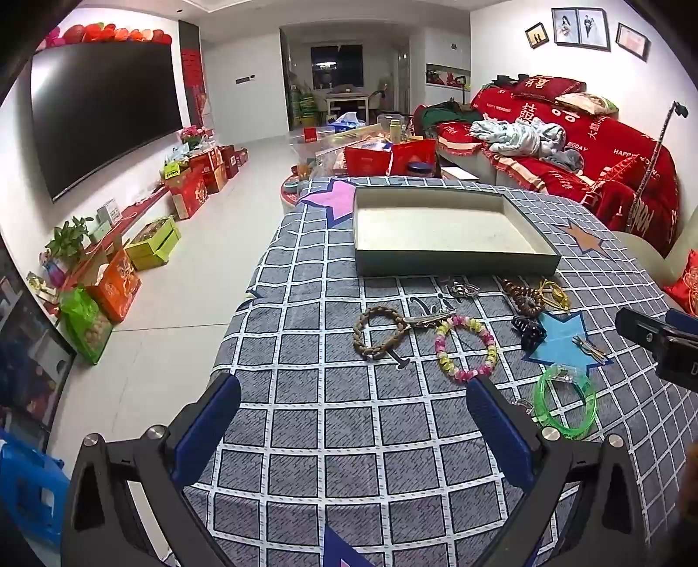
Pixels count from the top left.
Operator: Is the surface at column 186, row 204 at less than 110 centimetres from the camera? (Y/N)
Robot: N
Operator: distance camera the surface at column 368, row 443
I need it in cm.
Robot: approximately 18.1 centimetres
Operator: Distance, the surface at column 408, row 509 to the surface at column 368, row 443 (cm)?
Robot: approximately 6.1 centimetres
